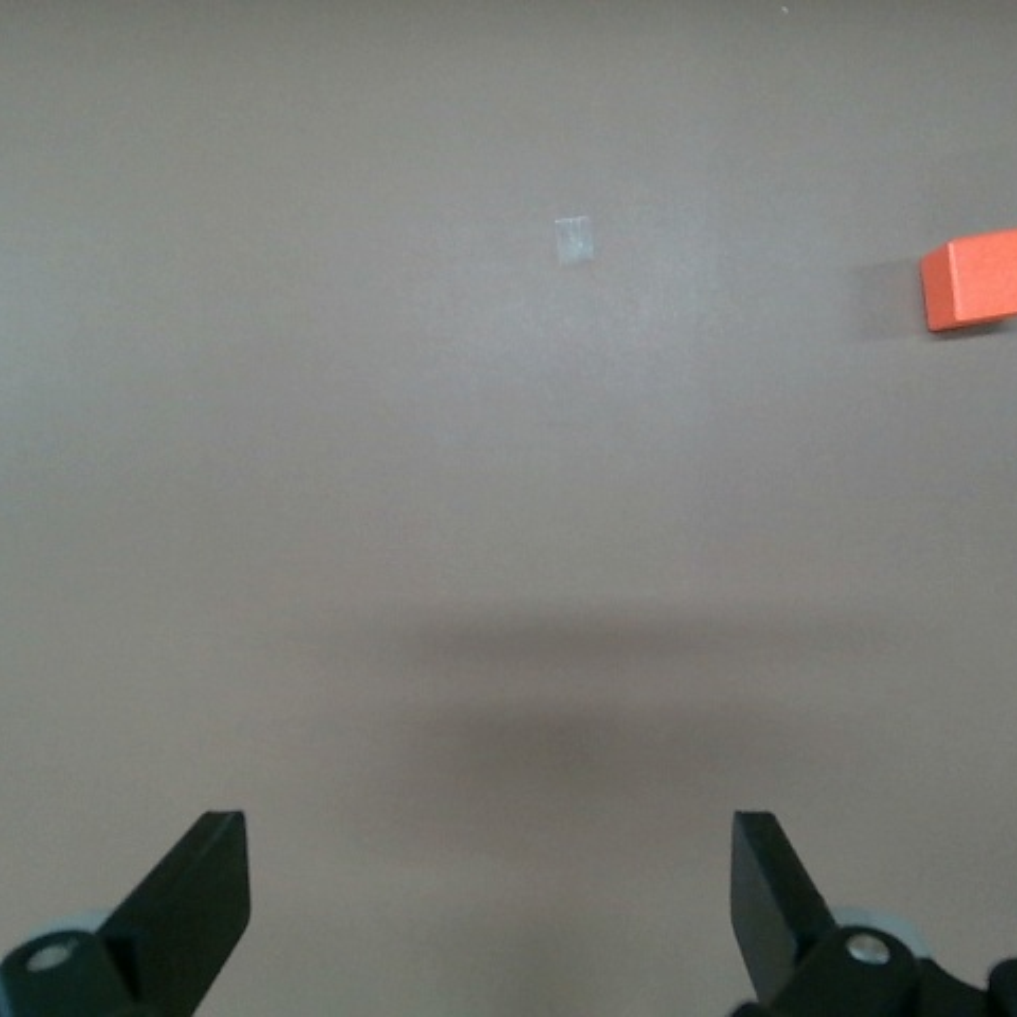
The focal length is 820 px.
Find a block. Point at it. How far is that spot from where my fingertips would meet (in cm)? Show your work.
Where the fingertips would meet: at (493, 828), depth ≈ 16.4 cm
Block: at (977, 276), depth ≈ 48.7 cm
Forward = object depth − fingertip depth = 48.7 − 16.4 = 32.3 cm
Right of the fingertips ≈ 26.9 cm
Down from the fingertips ≈ -20.7 cm
Total distance = √(forward² + right² + down²) = √(32.3² + 26.9² + (-20.7)²) = 46.9 cm
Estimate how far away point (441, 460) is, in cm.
57.6
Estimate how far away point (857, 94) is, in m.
0.52
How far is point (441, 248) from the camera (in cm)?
56.0
